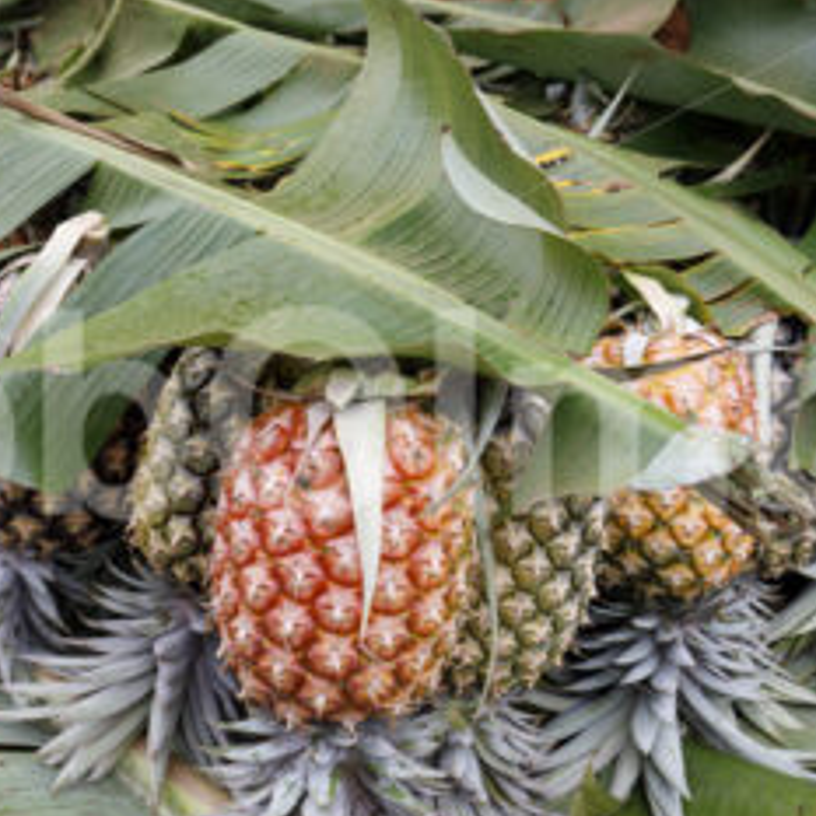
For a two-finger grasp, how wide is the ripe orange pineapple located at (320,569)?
12.6 centimetres
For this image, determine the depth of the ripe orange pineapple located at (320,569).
78.7 centimetres
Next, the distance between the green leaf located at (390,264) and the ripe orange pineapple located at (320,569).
17.1 centimetres
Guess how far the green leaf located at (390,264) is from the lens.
85.6 centimetres
